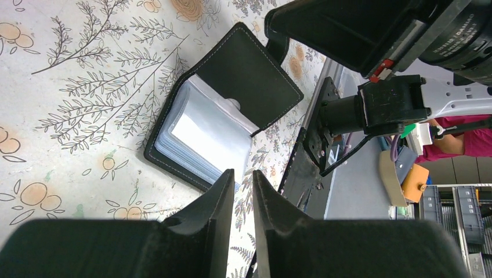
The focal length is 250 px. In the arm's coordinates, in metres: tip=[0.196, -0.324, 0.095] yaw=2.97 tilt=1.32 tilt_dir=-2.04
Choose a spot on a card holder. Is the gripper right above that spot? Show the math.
Card holder: pixel (238, 69)
Where the gripper would land: (163, 185)
Gap right in the picture ≈ 0.032 m
Gap up in the picture ≈ 0.104 m
Picture right, in the arm's axes = (cos(yaw), sin(yaw)) = (cos(2.97), sin(2.97)) = (-0.985, 0.171)
Picture up, in the arm's axes = (-sin(yaw), cos(yaw)) = (-0.171, -0.985)
Move = gap right × picture right + gap up × picture up = 0.032 × (-0.985, 0.171) + 0.104 × (-0.171, -0.985) = (-0.049, -0.097) m
Goal = tip + move = (0.196, -0.324) + (-0.049, -0.097) = (0.147, -0.421) m
Distance to move = √((-0.049)² + (-0.097)²) = 0.109 m
Lined up (within 0.02 m)? 0.109 ≥ 0.02, so no
